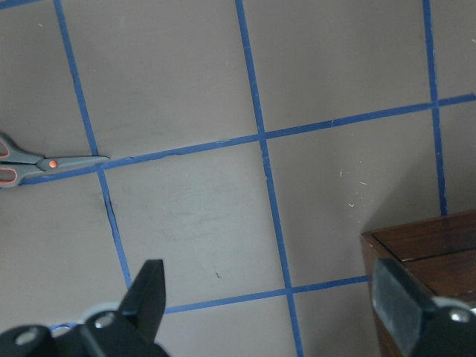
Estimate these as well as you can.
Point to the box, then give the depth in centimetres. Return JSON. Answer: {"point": [431, 252], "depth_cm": 39.6}
